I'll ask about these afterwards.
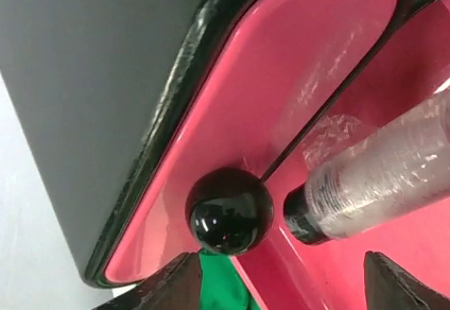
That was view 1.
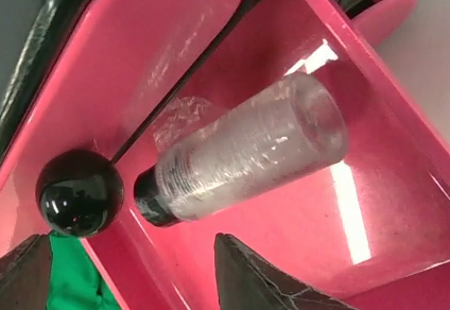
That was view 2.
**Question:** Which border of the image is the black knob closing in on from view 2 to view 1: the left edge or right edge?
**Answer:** right edge

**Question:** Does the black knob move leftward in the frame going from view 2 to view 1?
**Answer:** no

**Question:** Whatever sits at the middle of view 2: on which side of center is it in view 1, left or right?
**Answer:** right

